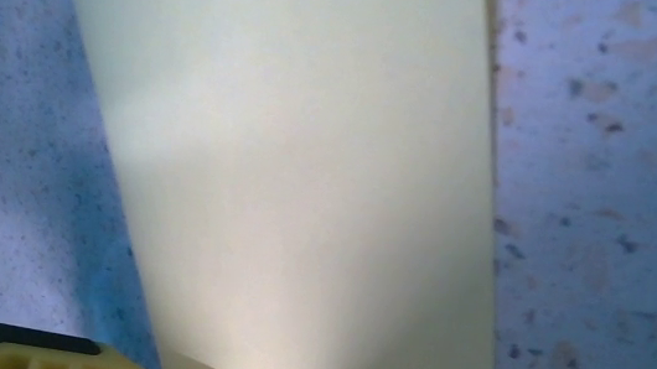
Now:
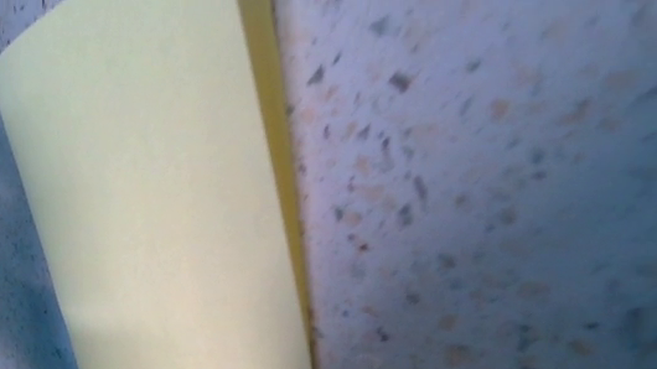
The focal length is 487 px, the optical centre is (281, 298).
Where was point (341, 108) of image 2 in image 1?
out of view
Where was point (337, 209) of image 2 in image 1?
[573, 83]
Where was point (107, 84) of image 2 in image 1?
out of view
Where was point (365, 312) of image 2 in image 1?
[599, 217]
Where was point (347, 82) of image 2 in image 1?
out of view
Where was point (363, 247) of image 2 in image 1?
[611, 128]
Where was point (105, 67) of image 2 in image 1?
out of view
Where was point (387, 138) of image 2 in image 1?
out of view
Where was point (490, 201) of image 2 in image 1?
out of view
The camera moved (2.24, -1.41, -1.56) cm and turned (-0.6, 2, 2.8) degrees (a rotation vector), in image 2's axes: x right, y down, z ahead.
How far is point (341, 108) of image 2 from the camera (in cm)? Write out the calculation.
Match in image 1: out of view, so can't triangulate
Estimated depth ≈ 6.8 cm
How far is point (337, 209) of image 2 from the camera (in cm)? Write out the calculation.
Match in image 1: (573, 83)
Lens distortion: small
Corrected for the turn = (573, 83) rotated by (0.6, -2, -2.8) degrees = (541, 68)
Shift in x = 541 - 337 = 204 px
Pixels from centre = 541 - 281 = 260 px
Depth = (focal length · move right - pixels from centre · move ahead) / shift = (487 · 2.24 - 260 · (-1.56)) / 204 = (1090.88 - (-405.6)) / 204 = 1496.48 / 204 = 7.3 cm
